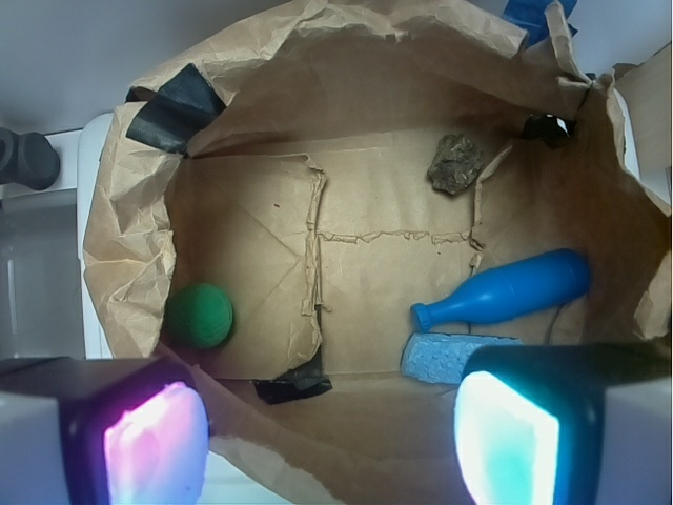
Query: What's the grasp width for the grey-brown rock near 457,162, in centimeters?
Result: Around 3.0 cm, I'd say.
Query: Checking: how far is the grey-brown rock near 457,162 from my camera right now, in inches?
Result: It's roughly 8.4 in from the lens.
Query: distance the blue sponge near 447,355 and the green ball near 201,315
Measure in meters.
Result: They're about 0.148 m apart.
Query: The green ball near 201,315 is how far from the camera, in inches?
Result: Approximately 7.9 in.
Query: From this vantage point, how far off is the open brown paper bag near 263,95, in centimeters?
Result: The open brown paper bag near 263,95 sits about 20.2 cm away.
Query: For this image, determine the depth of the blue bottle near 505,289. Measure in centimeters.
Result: It's about 20.1 cm away.
